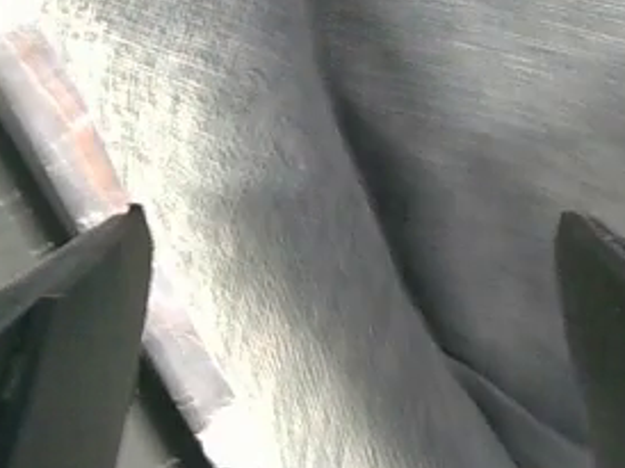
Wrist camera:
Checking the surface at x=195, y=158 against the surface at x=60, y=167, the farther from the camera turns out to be the surface at x=60, y=167.
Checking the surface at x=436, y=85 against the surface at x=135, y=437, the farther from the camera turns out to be the surface at x=135, y=437.
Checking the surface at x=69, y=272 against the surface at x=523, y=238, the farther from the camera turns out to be the surface at x=523, y=238.
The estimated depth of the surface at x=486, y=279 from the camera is 0.204m.
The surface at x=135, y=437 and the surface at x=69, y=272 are 0.200m apart.
